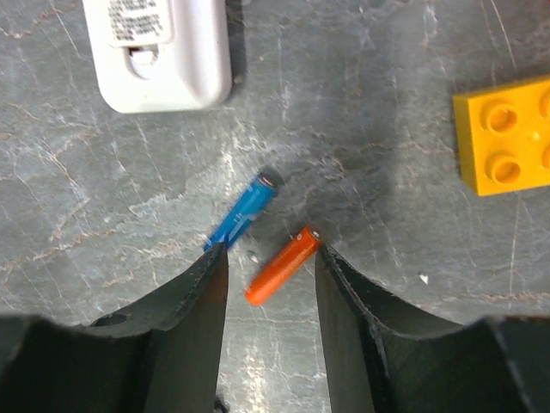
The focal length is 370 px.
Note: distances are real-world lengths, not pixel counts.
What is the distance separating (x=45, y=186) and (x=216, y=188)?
3.34 inches

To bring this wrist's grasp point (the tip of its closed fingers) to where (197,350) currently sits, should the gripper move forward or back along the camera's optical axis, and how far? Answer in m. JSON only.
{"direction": "back", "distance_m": 0.064}

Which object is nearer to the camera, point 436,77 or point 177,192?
point 436,77

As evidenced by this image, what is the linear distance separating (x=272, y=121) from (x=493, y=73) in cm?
7.8

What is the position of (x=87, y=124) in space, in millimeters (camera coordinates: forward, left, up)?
(160, 81, 35)

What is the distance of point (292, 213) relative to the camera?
0.507ft

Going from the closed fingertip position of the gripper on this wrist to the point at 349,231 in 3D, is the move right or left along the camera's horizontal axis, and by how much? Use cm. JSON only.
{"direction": "right", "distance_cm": 3.2}

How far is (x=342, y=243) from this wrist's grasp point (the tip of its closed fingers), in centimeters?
3.0

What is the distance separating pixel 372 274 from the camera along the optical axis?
0.156 metres

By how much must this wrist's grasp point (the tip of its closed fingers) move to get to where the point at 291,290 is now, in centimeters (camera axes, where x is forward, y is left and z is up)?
(1.7, -0.9, -2.0)

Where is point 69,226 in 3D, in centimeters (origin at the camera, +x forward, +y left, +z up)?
(17.9, 10.0, -1.0)

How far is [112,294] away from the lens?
0.617ft

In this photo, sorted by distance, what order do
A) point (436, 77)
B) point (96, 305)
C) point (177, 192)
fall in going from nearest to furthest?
point (436, 77)
point (177, 192)
point (96, 305)

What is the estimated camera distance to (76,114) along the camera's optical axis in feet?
0.522

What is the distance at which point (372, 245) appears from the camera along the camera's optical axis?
152mm

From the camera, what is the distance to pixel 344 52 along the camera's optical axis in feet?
0.429

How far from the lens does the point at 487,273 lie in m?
0.146

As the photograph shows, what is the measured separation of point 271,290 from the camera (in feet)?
0.523

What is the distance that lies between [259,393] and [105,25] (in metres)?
0.177

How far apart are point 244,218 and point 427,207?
2.83 inches

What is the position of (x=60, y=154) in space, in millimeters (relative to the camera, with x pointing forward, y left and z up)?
(167, 97, 23)

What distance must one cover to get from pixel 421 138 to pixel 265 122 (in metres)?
0.058

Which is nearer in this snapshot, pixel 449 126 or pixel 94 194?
pixel 449 126

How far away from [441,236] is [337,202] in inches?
1.68

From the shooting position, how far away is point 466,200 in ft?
0.456

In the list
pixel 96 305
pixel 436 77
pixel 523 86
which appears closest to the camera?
pixel 523 86

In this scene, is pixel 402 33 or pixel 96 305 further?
pixel 96 305
